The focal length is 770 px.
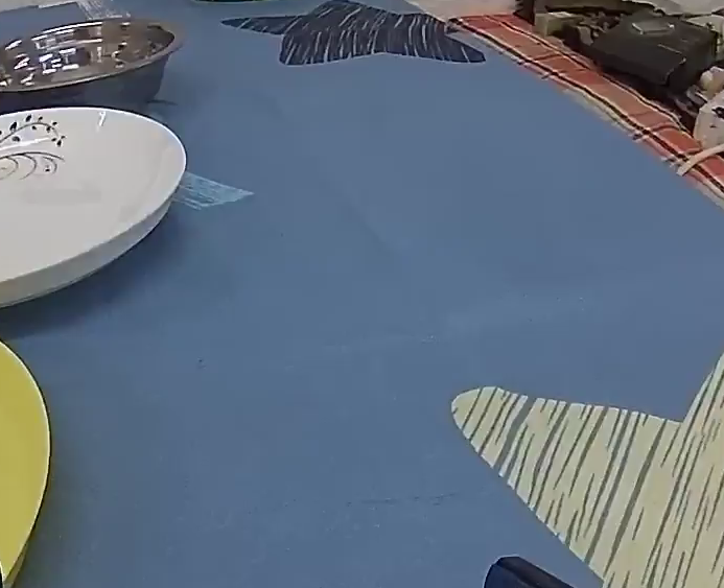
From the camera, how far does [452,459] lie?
0.24 metres

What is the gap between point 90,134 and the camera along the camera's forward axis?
394 mm

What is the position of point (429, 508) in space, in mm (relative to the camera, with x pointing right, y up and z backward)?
(21, -63, -224)

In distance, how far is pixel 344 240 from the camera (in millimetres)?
346

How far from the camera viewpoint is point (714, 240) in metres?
0.36

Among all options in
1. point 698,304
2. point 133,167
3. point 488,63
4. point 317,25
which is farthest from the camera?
point 317,25

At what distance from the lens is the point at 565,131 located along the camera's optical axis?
1.520ft

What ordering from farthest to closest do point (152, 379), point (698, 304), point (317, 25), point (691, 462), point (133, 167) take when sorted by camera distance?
point (317, 25), point (133, 167), point (698, 304), point (152, 379), point (691, 462)

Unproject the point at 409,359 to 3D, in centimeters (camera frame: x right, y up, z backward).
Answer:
(1.7, -2.3, -28.0)

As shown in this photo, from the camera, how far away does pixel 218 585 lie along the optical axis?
0.20m

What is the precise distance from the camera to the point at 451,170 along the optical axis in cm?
41.0

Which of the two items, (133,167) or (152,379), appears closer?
(152,379)

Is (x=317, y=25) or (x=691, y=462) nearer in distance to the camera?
(x=691, y=462)

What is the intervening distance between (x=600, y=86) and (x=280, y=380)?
642mm

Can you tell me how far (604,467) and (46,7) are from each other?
78.6 centimetres

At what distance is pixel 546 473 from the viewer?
0.24 meters

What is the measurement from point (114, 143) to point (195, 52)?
9.07 inches

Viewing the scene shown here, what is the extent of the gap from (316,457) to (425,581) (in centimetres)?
5.6

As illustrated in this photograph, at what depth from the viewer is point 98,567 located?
0.20 metres

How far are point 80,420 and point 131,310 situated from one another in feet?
0.21

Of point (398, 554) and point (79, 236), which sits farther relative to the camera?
point (79, 236)

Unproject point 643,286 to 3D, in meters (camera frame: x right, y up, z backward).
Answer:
(0.123, 0.005, -0.327)

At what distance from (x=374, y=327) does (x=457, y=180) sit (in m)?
0.14
